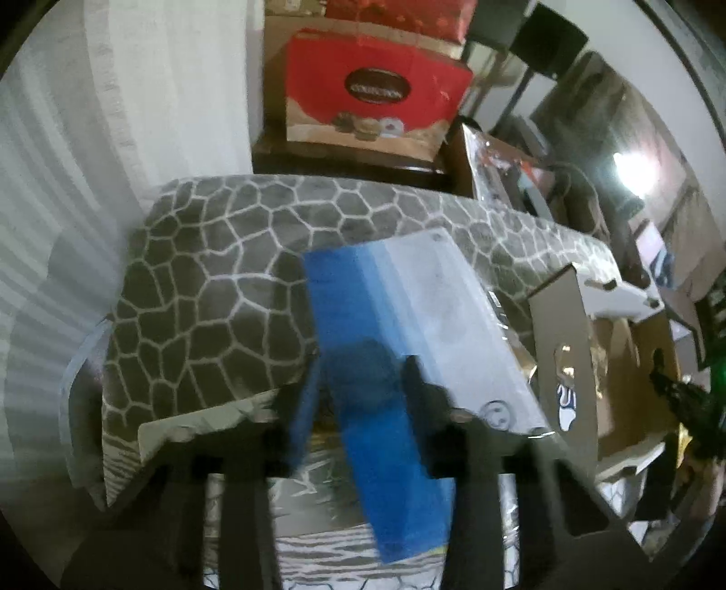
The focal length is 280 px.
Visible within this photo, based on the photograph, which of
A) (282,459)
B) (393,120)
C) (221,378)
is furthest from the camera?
(393,120)

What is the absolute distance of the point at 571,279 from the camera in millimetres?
170

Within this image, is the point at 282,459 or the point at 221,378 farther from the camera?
the point at 221,378

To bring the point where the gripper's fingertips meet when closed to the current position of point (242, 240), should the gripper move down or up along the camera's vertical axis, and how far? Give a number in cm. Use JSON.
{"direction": "up", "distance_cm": 7.4}

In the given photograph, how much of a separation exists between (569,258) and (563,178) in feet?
1.804

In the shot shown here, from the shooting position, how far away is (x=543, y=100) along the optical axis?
0.677 meters

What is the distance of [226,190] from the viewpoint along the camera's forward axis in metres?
0.215

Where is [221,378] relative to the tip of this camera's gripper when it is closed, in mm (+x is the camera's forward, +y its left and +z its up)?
(26, 88, -20)

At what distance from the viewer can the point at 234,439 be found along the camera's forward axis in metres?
0.064

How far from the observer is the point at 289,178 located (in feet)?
0.754

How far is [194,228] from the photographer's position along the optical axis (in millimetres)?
196

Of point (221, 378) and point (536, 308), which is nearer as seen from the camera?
point (221, 378)

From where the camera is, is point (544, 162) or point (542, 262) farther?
point (544, 162)

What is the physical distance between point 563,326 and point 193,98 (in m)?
0.441

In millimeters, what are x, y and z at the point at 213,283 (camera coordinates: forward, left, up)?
(181, 105, 6)

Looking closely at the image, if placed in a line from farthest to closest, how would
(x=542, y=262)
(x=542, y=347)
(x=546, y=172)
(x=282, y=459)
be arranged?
(x=546, y=172), (x=542, y=262), (x=542, y=347), (x=282, y=459)

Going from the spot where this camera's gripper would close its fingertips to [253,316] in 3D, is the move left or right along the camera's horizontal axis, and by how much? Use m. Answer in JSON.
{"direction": "left", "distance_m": 0.071}

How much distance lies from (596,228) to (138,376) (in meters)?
0.792

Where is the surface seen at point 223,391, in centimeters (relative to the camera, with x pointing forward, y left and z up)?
(15.4, 8.6, -6.2)

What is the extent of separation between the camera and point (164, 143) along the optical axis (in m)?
0.210

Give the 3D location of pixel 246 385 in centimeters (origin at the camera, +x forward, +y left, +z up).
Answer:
(15.8, 7.1, -5.8)

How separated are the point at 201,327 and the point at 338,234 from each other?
123 mm

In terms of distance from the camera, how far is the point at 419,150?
536mm

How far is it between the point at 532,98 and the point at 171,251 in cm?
114.6

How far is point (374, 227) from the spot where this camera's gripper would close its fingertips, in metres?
0.128

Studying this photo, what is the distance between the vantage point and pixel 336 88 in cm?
39.8

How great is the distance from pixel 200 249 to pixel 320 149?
16.32 inches
